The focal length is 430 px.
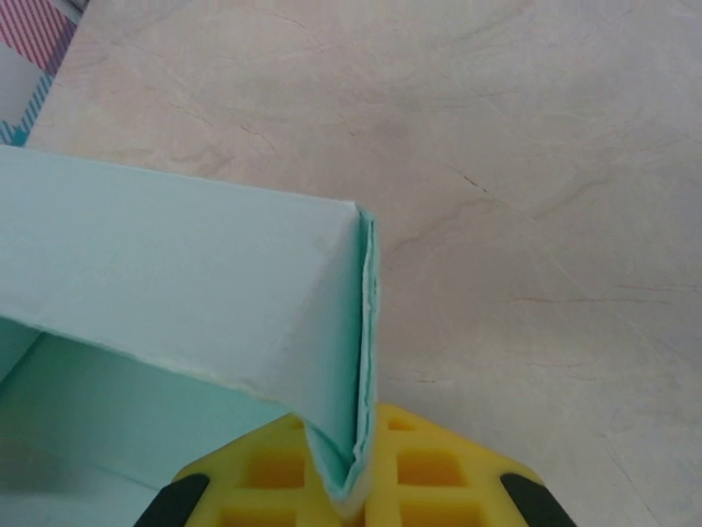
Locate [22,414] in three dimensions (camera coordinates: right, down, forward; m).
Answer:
(-0.115, 0.053, 0.152)

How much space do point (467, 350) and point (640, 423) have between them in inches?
3.04

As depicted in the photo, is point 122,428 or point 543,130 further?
point 543,130

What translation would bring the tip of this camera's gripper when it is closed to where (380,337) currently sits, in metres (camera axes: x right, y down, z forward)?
(0.018, 0.006, 0.149)

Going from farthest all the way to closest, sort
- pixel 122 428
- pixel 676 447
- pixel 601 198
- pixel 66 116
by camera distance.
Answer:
1. pixel 66 116
2. pixel 601 198
3. pixel 676 447
4. pixel 122 428

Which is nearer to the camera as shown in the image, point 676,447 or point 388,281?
point 676,447

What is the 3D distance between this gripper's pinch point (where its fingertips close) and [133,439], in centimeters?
9.5

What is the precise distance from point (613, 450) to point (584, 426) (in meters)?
0.014

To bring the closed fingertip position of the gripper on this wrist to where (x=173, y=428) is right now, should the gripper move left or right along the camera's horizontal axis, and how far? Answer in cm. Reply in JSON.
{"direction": "left", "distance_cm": 6.0}

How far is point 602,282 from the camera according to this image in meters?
0.204

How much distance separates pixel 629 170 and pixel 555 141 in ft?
0.130

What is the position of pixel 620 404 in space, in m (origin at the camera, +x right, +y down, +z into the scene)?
(0.120, 0.061, 0.186)

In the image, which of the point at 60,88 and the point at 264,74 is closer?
the point at 264,74

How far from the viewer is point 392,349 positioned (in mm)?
237

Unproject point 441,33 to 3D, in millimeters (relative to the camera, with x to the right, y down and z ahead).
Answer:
(65, -157, 290)

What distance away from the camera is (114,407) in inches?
5.79

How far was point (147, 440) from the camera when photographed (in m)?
0.146

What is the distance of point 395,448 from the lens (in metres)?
0.071

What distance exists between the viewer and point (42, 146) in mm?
476

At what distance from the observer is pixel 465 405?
0.696 feet

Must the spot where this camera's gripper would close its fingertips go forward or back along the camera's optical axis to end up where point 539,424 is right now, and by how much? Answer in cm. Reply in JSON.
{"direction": "forward", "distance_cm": 10.4}

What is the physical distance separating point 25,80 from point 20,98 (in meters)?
0.025

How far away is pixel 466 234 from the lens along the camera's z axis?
0.784 feet

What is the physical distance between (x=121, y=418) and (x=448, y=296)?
16.2cm

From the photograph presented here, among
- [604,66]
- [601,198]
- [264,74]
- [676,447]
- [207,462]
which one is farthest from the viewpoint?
[264,74]

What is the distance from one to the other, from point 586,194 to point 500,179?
0.044 meters

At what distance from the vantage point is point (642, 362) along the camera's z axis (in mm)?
187
